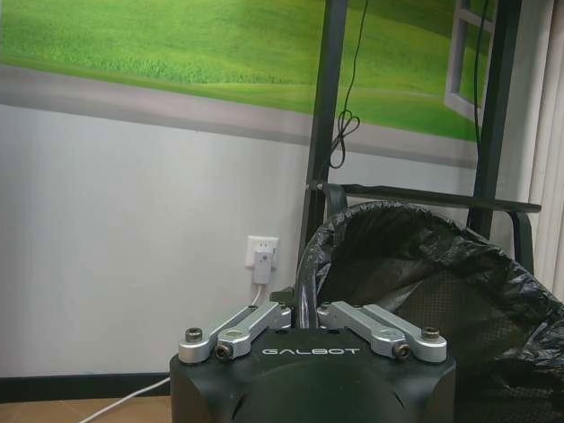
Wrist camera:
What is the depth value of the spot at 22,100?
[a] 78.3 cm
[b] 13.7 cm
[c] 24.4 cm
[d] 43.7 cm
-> a
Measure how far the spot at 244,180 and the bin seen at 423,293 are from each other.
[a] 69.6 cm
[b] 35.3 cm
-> a
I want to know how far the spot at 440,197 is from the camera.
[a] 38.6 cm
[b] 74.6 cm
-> b
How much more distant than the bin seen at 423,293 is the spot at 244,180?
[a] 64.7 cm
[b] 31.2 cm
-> a
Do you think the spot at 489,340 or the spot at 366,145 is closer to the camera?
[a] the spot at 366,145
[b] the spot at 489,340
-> b
